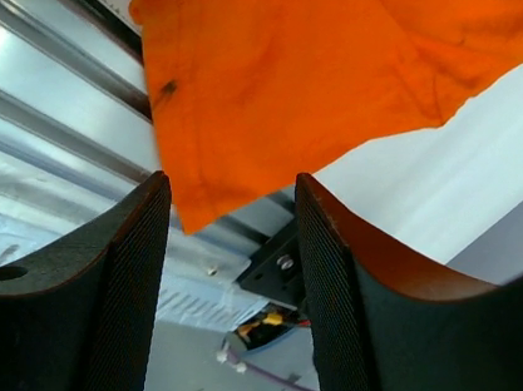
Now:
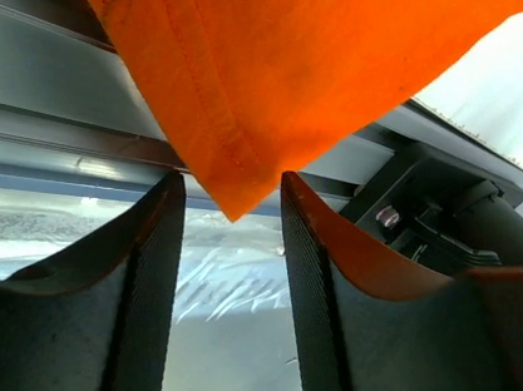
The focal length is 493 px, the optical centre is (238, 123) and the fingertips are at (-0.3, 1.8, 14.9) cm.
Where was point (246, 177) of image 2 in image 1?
[200, 206]
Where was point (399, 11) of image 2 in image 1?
[301, 125]
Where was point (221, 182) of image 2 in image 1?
[186, 206]
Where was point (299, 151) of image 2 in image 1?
[233, 198]
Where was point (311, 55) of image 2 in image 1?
[249, 142]
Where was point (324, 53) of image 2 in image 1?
[256, 142]
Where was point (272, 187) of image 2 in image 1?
[215, 216]
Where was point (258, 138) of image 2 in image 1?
[212, 183]
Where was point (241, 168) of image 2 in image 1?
[199, 200]
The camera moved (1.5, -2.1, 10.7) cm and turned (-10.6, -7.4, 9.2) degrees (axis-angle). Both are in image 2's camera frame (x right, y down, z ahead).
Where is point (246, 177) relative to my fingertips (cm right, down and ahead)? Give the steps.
In image 1: (200, 206)
Lens distortion: small
With the camera's turn undone = (200, 206) rotated by (10.6, 7.4, -9.2) degrees = (270, 114)
Parallax in y = 114 - 177 = -63 px
Pixels from centre = 114 - 123 = -9 px
Depth = (focal length * move down - pixels from centre * move ahead) / parallax = (493 * (-2.1) - (-9) * 10.7) / (-63) = (-1035.3 - (-96.3)) / (-63) = -939 / (-63) = 14.9 cm
Right of the camera = (x - centre x) * depth / focal length = (246 - 238) * 14.9 / 493 = 0.2 cm
Down from the camera = (y - centre y) * depth / focal length = (177 - 123) * 14.9 / 493 = 1.6 cm
From the fingertips = (right, down, depth) - fingertips = (0.2, 1.6, 14.9) - (-0.3, 1.8, 14.9) = (0.5, -0.2, 0.0) cm
If I closed now, would that point be between the fingertips? yes
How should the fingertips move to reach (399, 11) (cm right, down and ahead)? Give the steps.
In image 1: (301, 125)
Lens distortion: small
With the camera's turn undone = (301, 125) rotated by (10.6, 7.4, -9.2) degrees = (361, 16)
Parallax in x = 361 - 399 = -38 px
Pixels from centre = 361 - 238 = 123 px
Depth = (focal length * move right - pixels from centre * move ahead) / parallax = (493 * 1.5 - 123 * 10.7) / (-38) = (739.5 - 1316.1) / (-38) = -576.6 / (-38) = 15.2 cm
Right of the camera = (x - centre x) * depth / focal length = (399 - 238) * 15.2 / 493 = 5.0 cm
Down from the camera = (y - centre y) * depth / focal length = (11 - 123) * 15.2 / 493 = -3.5 cm
From the fingertips = (right, down, depth) - fingertips = (5.0, -3.5, 15.2) - (-0.3, 1.8, 14.9) = (5.3, -5.3, 0.3) cm
If I closed now, would that point be between the fingertips? no
